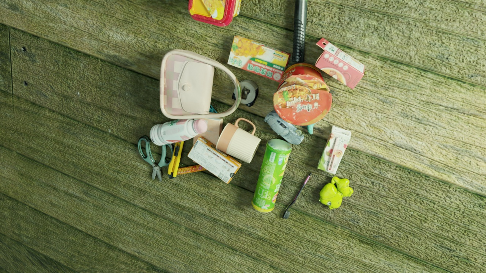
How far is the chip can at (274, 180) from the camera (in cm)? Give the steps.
Edge pixels: (281, 139), (259, 211)
Actual size across the view: about 21.9 cm
Size in pixels = sqrt((281 - 259)^2 + (211 - 139)^2) = 75 px
Focal length: about 350 px
Distance = focal length * actual size / size in pixels = 350 * 21.9 / 75 = 102.2 cm
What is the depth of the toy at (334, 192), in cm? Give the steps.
Edge pixels: (348, 179), (324, 204)
Actual size across the view: about 9.9 cm
Size in pixels = sqrt((348 - 324)^2 + (204 - 179)^2) = 35 px
Distance = focal length * actual size / size in pixels = 350 * 9.9 / 35 = 99.0 cm
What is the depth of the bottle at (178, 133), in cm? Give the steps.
Edge pixels: (149, 136), (207, 124)
Actual size across the view: about 17.5 cm
Size in pixels = sqrt((207 - 149)^2 + (136 - 124)^2) = 59 px
Distance = focal length * actual size / size in pixels = 350 * 17.5 / 59 = 103.8 cm
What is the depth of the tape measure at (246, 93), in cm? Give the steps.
Edge pixels: (251, 80), (241, 103)
Actual size across the view: about 7.0 cm
Size in pixels = sqrt((251 - 241)^2 + (103 - 80)^2) = 25 px
Distance = focal length * actual size / size in pixels = 350 * 7.0 / 25 = 98.0 cm
